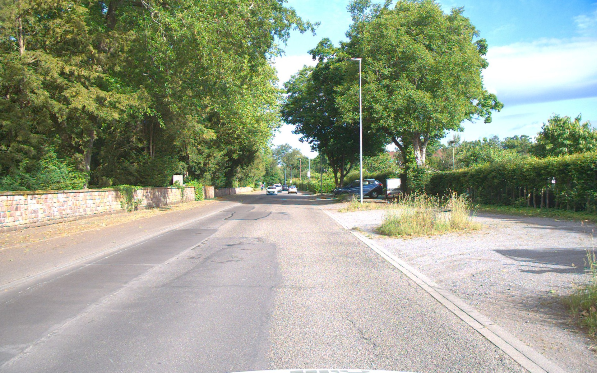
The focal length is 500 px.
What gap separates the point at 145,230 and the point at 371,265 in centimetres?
907

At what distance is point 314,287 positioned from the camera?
7.47m

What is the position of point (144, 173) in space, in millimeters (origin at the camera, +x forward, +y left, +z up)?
(33981, 10767, 618)

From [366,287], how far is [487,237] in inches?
253

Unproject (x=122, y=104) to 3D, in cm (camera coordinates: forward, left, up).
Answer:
(1908, 686, 286)

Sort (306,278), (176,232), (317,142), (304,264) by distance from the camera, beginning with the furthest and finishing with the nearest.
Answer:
(317,142) → (176,232) → (304,264) → (306,278)

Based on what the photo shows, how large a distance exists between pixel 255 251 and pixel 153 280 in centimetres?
358

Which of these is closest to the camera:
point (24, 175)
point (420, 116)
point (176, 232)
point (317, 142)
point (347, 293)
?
point (347, 293)

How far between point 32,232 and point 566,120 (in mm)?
21550

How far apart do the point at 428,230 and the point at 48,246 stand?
9.91m

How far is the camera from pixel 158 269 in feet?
29.7

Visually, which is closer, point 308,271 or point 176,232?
point 308,271

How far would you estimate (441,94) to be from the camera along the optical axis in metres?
30.6

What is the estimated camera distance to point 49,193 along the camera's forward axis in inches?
734

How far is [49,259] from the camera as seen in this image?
9.98 m

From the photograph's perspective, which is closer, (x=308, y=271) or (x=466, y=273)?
(x=466, y=273)

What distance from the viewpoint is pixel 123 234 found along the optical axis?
14.8 meters

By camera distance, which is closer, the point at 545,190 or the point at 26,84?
the point at 26,84

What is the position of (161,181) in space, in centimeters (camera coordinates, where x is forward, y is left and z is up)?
(3452, 974, 15)

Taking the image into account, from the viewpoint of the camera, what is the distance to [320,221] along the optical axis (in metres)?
20.8

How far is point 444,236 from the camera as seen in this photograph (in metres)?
13.1

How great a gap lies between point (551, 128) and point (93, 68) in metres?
19.5

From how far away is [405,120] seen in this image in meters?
32.9
